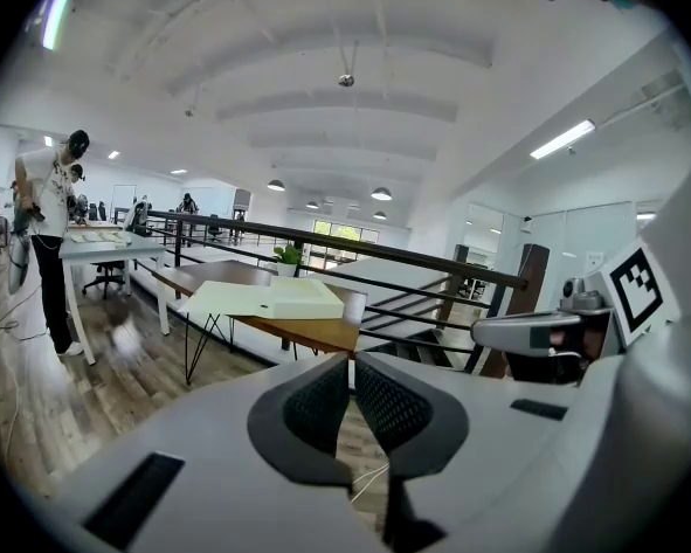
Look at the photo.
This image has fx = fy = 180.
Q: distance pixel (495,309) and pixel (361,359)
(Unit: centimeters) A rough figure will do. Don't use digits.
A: One hundred thirty-three centimetres.
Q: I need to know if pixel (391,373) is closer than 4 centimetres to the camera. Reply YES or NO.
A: NO.
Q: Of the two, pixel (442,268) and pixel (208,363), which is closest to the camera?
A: Pixel (442,268).
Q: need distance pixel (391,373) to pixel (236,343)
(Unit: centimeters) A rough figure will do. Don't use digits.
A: One hundred sixty-one centimetres.
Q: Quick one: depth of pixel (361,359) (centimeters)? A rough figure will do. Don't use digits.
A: Ten centimetres.
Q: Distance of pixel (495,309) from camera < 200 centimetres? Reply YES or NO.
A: YES.
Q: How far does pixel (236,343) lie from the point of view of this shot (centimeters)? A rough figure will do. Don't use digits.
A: One hundred thirty centimetres.
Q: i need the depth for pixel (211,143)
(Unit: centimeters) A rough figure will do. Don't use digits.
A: Two hundred ninety-six centimetres.
